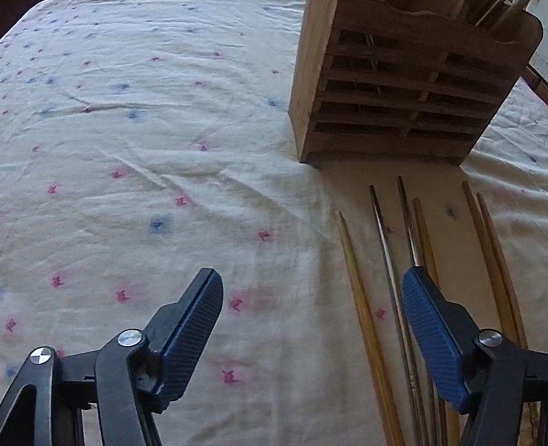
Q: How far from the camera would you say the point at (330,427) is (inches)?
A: Roughly 5.1in
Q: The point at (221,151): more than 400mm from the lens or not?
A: No
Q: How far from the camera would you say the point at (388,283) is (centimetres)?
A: Roughly 17.5cm
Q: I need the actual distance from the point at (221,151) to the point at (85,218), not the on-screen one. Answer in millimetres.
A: Roughly 96mm
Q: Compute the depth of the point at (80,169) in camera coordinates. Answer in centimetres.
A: Roughly 18.8cm
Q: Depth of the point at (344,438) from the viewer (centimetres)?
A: Roughly 12.7cm
